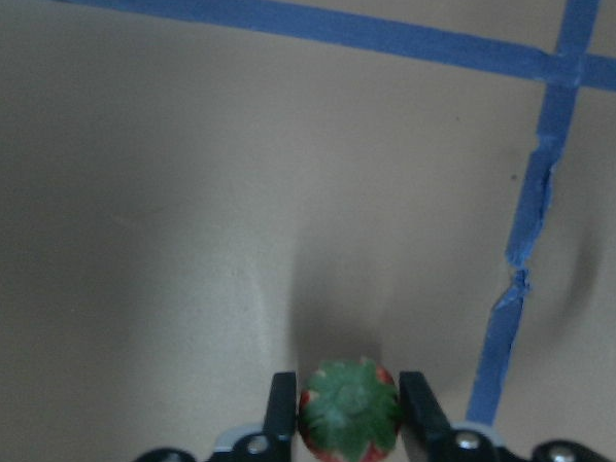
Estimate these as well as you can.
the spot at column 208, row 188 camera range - 15.6 cm.
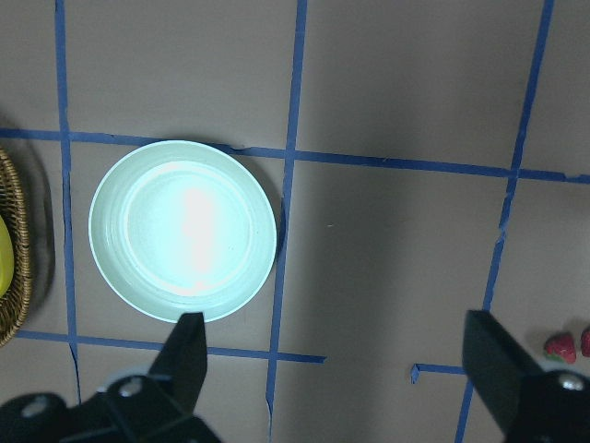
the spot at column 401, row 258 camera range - 47.8 cm.
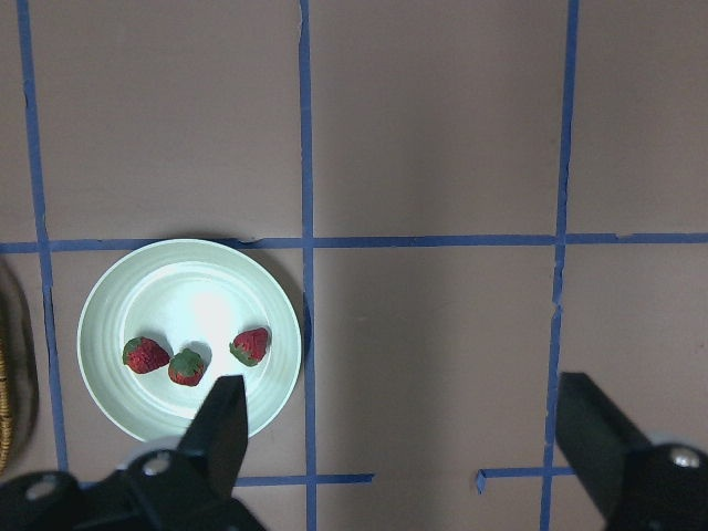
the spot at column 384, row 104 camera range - 46.3 cm.
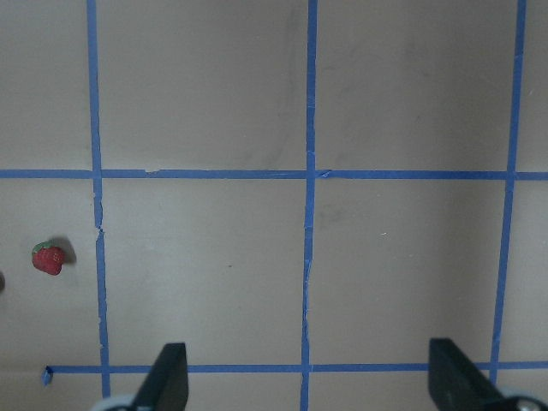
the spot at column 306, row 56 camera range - 44.0 cm.
